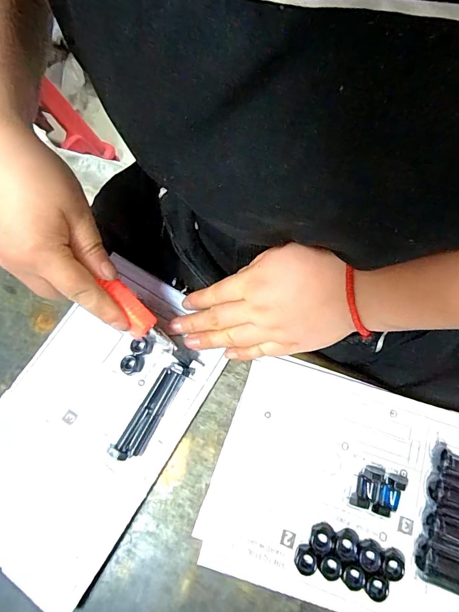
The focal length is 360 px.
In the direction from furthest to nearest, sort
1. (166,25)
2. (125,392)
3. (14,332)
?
(14,332)
(125,392)
(166,25)

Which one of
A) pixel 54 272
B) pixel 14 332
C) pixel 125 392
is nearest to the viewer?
pixel 54 272

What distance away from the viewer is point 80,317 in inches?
13.17

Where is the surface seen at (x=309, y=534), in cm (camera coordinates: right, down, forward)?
(5.9, 16.4, 26.3)

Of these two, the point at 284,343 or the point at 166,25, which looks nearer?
the point at 166,25

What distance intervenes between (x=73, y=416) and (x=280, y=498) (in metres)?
0.18

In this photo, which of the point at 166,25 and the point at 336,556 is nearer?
the point at 166,25

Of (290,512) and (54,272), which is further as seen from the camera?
(290,512)

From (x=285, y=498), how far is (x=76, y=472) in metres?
0.16

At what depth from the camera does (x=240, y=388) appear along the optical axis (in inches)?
12.12

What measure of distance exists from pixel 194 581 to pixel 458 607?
18.1 centimetres

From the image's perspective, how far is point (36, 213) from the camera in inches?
8.89

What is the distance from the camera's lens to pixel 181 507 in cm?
29.0

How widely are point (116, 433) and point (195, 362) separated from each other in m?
0.09

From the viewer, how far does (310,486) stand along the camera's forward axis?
27.2cm

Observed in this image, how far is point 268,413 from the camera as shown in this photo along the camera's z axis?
0.951 ft

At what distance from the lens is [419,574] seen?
0.809 feet

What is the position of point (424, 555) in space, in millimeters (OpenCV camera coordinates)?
(132, 168, 241)

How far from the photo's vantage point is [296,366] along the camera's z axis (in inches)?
11.72

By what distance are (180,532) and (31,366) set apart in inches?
7.29

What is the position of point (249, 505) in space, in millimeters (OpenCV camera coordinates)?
(17, 148, 276)

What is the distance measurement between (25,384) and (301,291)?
24.8 cm

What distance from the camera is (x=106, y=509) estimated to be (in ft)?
0.95
